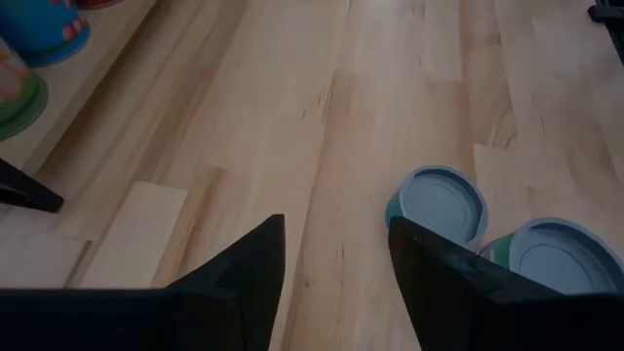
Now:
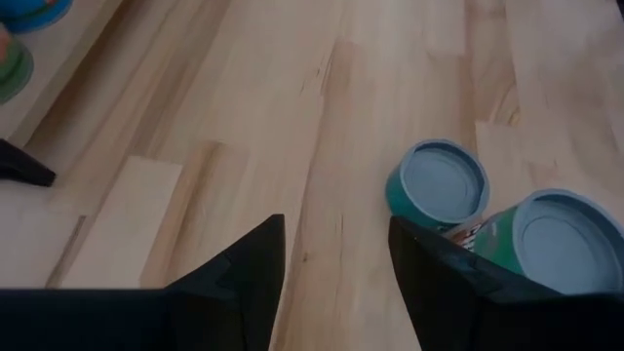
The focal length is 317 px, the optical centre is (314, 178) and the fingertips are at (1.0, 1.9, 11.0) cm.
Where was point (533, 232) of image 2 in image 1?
[530, 259]
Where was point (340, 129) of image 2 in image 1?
[341, 156]
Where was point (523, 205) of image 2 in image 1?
[519, 232]
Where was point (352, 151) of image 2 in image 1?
[352, 177]
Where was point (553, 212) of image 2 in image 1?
[550, 240]
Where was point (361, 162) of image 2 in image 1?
[361, 188]
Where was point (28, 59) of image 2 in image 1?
[44, 90]
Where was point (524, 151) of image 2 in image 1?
[522, 175]
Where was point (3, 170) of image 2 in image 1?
[14, 197]
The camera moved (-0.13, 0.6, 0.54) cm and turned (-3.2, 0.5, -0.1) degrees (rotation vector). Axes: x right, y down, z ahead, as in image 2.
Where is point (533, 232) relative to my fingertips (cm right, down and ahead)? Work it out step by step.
Same point in image 1: (530, 259)
Lens distortion: small
Corrected for the turn = (530, 259) rotated by (3.2, -0.5, 0.1) degrees = (523, 240)
Shift in x = 523 − 533 = -10 px
Pixels from centre = 523 − 314 = 209 px
Depth = (focal length × move right − pixels from centre × move ahead) ÷ shift = (317 × (-0.13) − 209 × 0.54) ÷ (-10) = (-41.21 − 112.86) ÷ (-10) = -154.07 ÷ (-10) = 15.4 cm
Right of the camera ≈ 10.8 cm
Down from the camera ≈ 2.6 cm
From the fingertips = (right, down, depth) − fingertips = (10.8, 2.6, 15.4) − (1.0, 1.9, 11.0) = (9.8, 0.7, 4.4) cm
Is that point where the fingertips would close? no
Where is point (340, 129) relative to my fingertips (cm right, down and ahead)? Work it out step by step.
Same point in image 1: (341, 156)
Lens distortion: small
Corrected for the turn = (341, 156) rotated by (3.2, -0.5, 0.1) degrees = (338, 138)
Shift in y = 138 − 129 = 9 px, too small to triangulate
Depth by eye ≈ 26.9 cm
Right of the camera = (x − centre x) × depth ÷ focal length = (340 − 314) × 26.9 ÷ 317 = 2.2 cm
Down from the camera = (y − centre y) × depth ÷ focal length = (129 − 178) × 26.9 ÷ 317 = -4.2 cm
From the fingertips = (right, down, depth) − fingertips = (2.2, -4.2, 26.9) − (1.0, 1.9, 11.0) = (1.2, -6.1, 15.9) cm
Is that point where the fingertips would close? no
